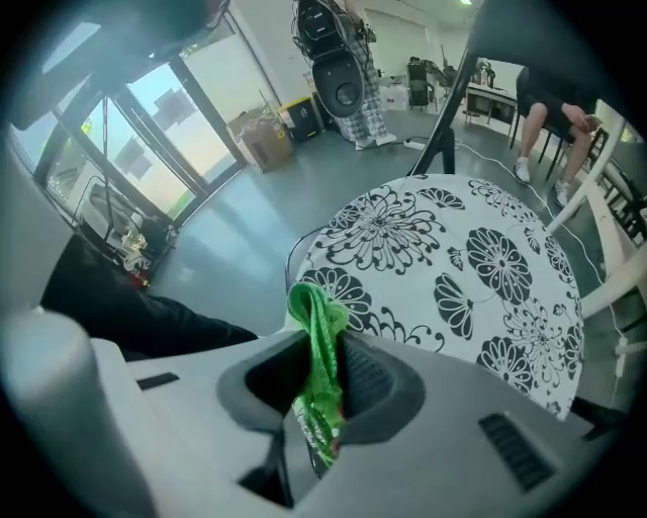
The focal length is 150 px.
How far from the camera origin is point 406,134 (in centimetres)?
111.9

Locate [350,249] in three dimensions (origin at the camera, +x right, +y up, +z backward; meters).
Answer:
(0.034, 0.009, -0.186)

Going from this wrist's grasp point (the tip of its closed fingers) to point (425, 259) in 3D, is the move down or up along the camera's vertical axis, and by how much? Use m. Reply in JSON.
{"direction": "up", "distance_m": 0.050}

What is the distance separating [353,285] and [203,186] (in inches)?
107.05

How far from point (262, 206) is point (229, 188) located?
1086 mm

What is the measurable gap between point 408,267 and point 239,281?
948 millimetres

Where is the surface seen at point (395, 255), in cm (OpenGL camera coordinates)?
(8.6, 0.2, -16.8)

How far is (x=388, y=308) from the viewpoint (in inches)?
5.65

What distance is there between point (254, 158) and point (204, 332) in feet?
5.765

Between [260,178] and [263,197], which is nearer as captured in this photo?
[263,197]

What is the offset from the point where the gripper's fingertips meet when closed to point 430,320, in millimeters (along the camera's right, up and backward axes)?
(112, -9, -18)

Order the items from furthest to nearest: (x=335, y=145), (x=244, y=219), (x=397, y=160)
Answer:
(x=335, y=145) → (x=244, y=219) → (x=397, y=160)

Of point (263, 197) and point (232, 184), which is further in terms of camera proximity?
point (232, 184)

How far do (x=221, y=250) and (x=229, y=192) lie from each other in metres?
1.034

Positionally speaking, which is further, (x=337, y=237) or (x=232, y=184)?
(x=232, y=184)

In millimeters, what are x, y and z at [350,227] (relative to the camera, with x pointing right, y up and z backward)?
(37, 40, -201)

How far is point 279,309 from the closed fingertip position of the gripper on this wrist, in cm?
64.4

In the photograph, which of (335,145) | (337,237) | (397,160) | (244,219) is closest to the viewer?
(337,237)

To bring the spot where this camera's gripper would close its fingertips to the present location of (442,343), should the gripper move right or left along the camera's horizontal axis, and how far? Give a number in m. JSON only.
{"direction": "right", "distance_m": 0.120}

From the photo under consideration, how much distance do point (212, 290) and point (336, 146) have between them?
1.704 meters

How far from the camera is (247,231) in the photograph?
3.582ft

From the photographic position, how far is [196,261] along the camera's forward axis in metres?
1.198

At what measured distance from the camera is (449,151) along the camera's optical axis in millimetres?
176

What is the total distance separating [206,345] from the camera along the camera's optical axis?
29.4 centimetres

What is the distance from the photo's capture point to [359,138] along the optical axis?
1.230m

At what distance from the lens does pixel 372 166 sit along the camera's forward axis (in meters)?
0.975

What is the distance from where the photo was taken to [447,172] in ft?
0.697
